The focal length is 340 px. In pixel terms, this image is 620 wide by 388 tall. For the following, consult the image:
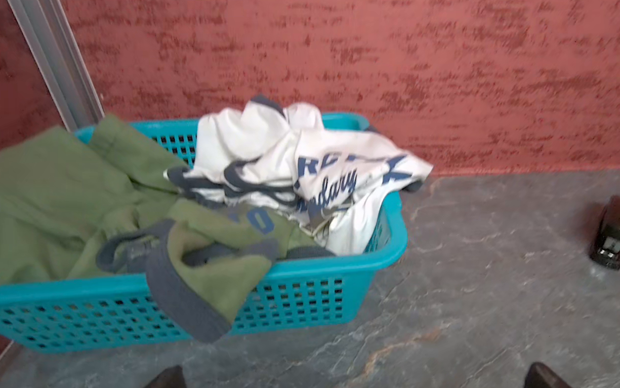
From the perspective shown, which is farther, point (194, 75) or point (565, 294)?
point (194, 75)

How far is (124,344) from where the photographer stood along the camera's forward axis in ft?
1.04

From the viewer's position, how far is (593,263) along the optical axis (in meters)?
0.34

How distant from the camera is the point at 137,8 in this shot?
43.3 cm

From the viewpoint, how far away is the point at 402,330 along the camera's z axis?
306mm

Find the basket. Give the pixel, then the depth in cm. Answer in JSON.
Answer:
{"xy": [323, 264], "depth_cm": 23.2}

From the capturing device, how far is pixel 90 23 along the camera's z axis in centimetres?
44.7

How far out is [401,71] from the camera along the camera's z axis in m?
0.45

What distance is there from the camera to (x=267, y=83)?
47.2 centimetres

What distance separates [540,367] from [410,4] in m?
0.42

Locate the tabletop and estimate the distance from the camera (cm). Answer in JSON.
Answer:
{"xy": [450, 308], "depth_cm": 31.7}

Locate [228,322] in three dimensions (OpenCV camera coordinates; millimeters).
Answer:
(-44, 68, 202)

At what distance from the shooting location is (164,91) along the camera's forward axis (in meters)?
0.49

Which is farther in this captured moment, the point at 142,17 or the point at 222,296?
the point at 142,17

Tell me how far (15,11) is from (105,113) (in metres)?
0.13

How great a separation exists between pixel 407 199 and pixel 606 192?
0.29 m

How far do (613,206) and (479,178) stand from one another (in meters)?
0.17

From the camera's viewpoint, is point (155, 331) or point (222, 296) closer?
point (222, 296)

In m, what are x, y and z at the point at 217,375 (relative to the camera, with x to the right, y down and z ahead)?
(-0.073, 0.139, 0.295)
